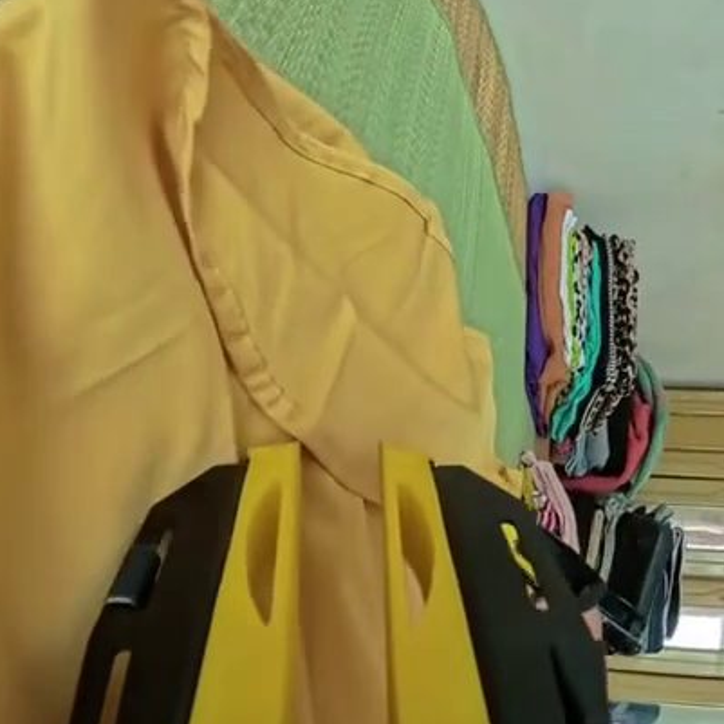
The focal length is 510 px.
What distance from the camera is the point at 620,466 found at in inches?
64.91

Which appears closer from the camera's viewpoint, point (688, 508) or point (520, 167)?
point (520, 167)

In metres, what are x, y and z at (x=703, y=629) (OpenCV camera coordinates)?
(1.485, 1.053, 1.681)

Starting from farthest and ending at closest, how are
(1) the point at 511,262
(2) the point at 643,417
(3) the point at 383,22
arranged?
(2) the point at 643,417 > (1) the point at 511,262 > (3) the point at 383,22

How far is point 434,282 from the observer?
34.9 cm

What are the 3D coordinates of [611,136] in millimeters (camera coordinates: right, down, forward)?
(578, -550, 1082)

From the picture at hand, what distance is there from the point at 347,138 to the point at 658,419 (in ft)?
5.809

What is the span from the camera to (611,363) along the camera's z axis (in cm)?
108.1

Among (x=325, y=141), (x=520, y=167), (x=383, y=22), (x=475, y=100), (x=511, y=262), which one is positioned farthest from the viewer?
(x=520, y=167)

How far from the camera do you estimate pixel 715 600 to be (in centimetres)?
170.7

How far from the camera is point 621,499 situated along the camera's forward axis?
1.630 meters

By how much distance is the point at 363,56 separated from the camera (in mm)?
378

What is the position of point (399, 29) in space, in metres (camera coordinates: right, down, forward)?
(0.040, -0.337, 0.464)

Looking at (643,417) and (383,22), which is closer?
(383,22)

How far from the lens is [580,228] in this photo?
138.0cm

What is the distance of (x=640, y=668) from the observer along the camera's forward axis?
1.716m

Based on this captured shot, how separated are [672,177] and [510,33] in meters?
0.563

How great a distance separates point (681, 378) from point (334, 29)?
2280mm

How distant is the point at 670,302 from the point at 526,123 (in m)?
0.907

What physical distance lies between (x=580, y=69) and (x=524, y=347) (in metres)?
0.622

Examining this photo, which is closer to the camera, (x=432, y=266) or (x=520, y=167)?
(x=432, y=266)

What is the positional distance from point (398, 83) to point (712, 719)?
2.463m

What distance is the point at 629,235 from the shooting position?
137.7cm
